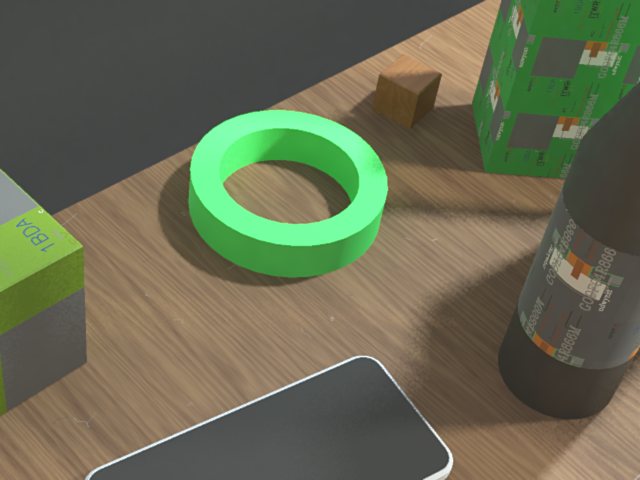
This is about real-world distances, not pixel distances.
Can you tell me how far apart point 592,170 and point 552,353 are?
10.1 centimetres

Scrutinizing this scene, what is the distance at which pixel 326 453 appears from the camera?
500 millimetres

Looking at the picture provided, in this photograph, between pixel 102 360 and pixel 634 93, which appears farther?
pixel 102 360

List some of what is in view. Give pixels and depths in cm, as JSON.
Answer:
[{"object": "cube", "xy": [406, 91], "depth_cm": 66.3}]

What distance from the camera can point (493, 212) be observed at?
0.637 m

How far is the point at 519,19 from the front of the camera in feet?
1.998

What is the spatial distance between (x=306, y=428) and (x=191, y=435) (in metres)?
0.052

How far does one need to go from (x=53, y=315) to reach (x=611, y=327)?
0.243 metres

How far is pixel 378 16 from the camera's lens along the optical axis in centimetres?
199.4

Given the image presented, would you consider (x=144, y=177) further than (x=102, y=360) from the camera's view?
Yes

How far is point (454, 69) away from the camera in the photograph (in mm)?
728

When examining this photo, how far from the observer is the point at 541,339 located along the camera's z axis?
1.687 feet

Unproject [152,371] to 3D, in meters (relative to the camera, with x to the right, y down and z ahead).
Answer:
(-0.079, 0.062, 0.529)

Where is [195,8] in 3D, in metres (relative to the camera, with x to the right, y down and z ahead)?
(-0.215, -0.401, 1.939)

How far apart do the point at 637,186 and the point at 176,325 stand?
23.3cm

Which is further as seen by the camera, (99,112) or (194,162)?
(99,112)

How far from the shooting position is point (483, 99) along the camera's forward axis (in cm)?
67.5

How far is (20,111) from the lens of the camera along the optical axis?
5.562ft
